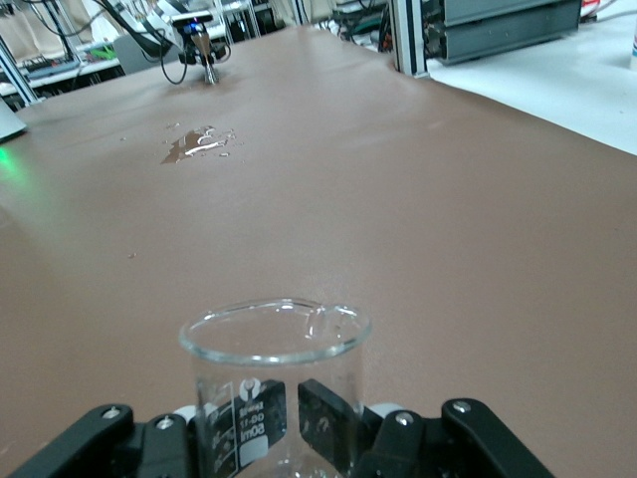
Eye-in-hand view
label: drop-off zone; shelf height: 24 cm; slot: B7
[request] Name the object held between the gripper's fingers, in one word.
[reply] Beaker
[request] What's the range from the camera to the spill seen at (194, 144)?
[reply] 64.6 cm
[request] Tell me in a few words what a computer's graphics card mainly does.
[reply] Renders images for display
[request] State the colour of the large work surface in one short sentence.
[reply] The work surface is brown.
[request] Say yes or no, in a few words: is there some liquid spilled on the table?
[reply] Yes, there is.
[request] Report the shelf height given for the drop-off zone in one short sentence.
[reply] The shelf height is 24 cm.
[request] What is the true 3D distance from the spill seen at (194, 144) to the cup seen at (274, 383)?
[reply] 60.9 cm
